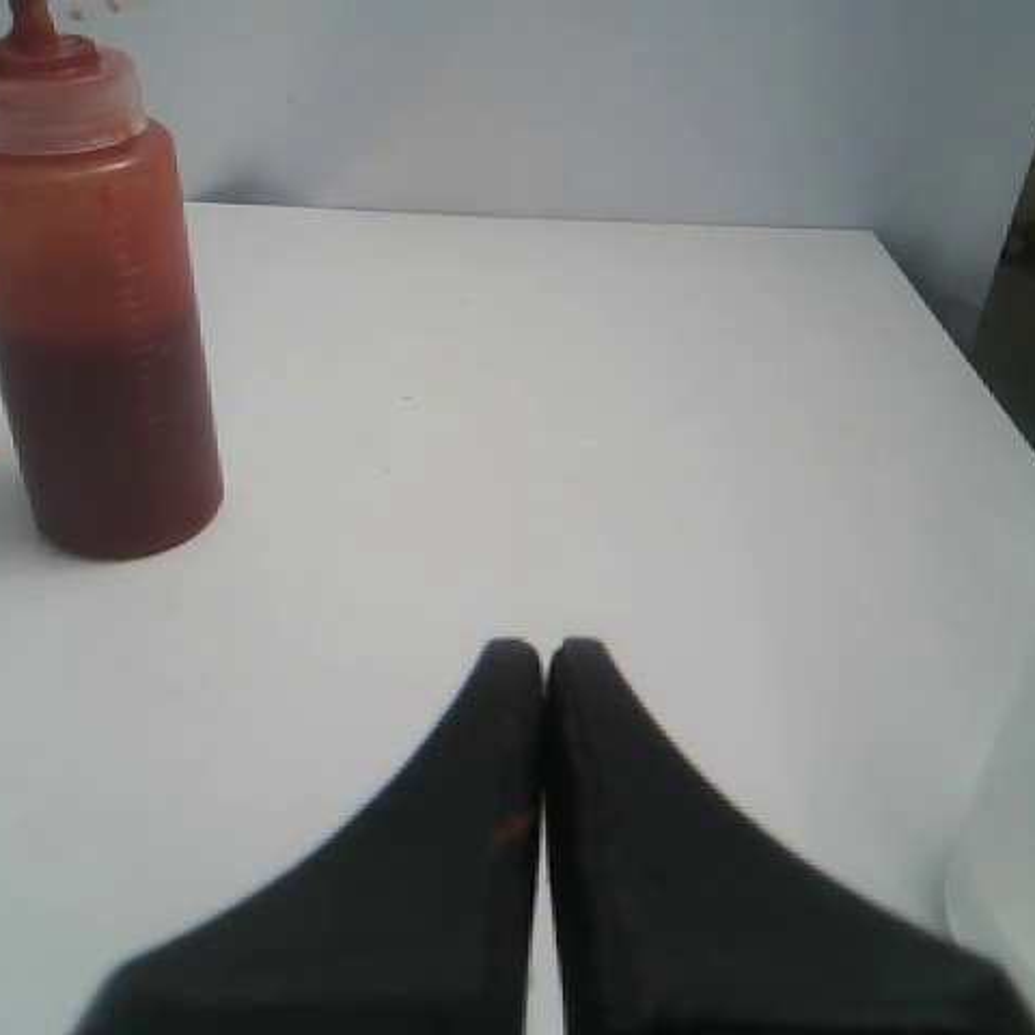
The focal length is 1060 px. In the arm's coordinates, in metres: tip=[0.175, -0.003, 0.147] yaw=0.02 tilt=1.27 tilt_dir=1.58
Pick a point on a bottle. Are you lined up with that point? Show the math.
Bottle: at (61, 177)
Where the gripper would land if it went straight down: below the picture
Offset right in the picture ≈ -0.138 m
Offset up in the picture ≈ 0.234 m
Picture right, in the arm's axes = (cos(yaw), sin(yaw)) = (cos(0.02), sin(0.02)) = (1.000, 0.020)
Picture up, in the arm's axes = (-sin(yaw), cos(yaw)) = (-0.020, 1.000)
Move = offset right × picture right + offset up × picture up = -0.138 × (1.000, 0.020) + 0.234 × (-0.020, 1.000) = (-0.143, 0.231) m
New position = tip + move = (0.175, -0.003) + (-0.143, 0.231) = (0.032, 0.228) m
Length of the move = √((-0.143)² + 0.231²) = 0.272 m
Lined up (within 0.02 m)? 0.272 ≥ 0.02, so no
